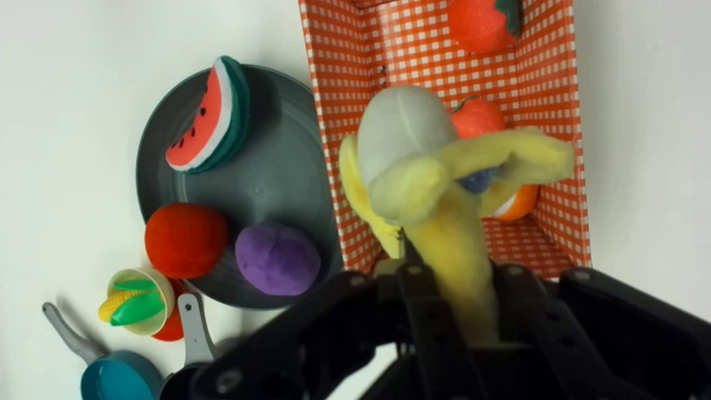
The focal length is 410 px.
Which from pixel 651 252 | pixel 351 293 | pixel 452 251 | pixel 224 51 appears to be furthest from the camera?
pixel 224 51

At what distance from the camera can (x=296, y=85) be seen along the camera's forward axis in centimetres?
37.9

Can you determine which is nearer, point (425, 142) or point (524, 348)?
point (524, 348)

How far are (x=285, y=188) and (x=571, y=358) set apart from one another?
14.78 inches

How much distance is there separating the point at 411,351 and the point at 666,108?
1.246 feet

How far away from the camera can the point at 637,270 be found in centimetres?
38.4

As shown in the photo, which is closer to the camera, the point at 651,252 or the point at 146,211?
the point at 651,252

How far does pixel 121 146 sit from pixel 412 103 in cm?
43.5

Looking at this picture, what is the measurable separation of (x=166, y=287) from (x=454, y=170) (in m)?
0.430

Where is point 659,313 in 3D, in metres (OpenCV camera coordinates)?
(0.077, 0.028, 0.104)

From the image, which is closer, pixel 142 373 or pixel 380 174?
pixel 380 174

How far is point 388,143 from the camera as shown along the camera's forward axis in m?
0.159

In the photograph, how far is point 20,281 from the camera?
0.568 m

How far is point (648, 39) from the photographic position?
34.3 cm

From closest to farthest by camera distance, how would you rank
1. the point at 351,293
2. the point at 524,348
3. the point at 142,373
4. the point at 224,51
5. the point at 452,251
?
the point at 524,348 < the point at 351,293 < the point at 452,251 < the point at 224,51 < the point at 142,373

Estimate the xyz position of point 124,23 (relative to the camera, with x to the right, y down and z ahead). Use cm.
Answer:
(-25.3, -19.3, 44.4)

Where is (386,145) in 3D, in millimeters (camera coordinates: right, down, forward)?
(11, -21, 158)

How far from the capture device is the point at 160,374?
545mm

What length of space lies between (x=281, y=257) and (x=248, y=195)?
0.315ft

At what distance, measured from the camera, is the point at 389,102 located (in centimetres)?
17.0

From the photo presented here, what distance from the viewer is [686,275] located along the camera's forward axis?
376 millimetres

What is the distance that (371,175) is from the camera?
154 millimetres

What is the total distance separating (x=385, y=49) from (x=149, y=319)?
15.64 inches
